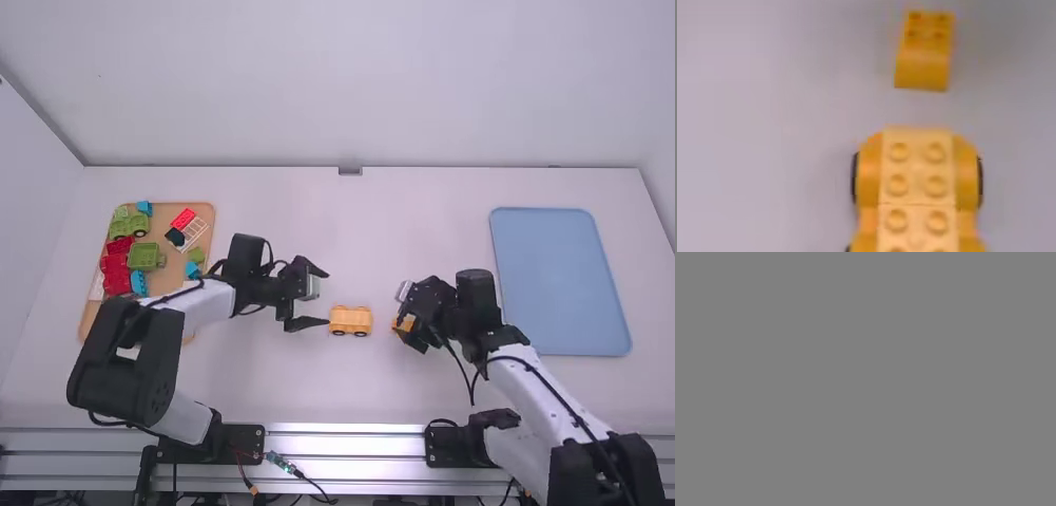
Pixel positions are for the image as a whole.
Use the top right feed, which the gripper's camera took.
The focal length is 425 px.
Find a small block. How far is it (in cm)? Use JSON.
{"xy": [924, 54], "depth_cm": 24.6}
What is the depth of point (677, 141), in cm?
25.4
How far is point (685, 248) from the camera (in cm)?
21.3
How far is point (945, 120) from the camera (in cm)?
24.4
